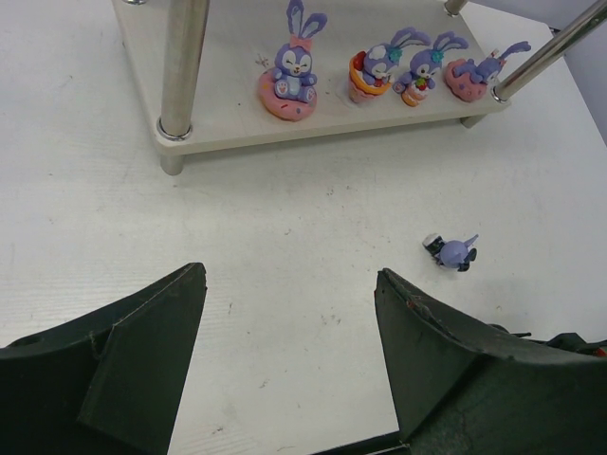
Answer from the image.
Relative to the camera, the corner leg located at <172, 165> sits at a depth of 36.5 cm.
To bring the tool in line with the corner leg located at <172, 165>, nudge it left.
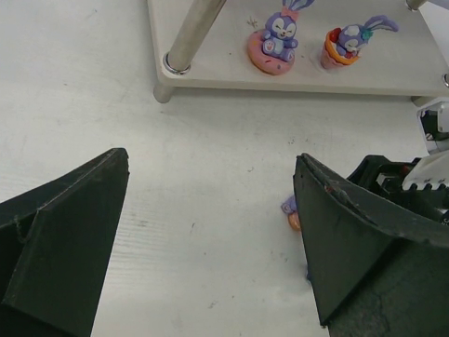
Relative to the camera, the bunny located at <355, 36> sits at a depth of 41.7 cm.
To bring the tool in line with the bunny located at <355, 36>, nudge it right.
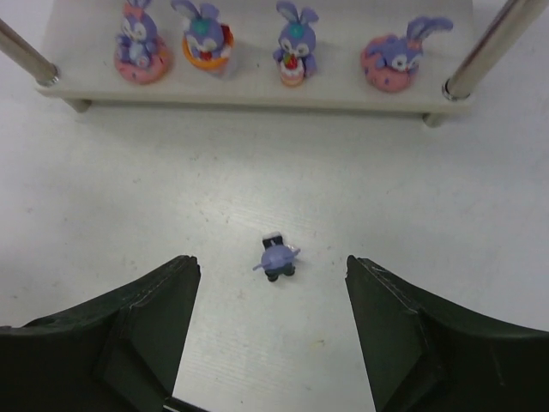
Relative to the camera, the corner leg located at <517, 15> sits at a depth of 24.3 cm.
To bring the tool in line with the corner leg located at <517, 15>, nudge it right.
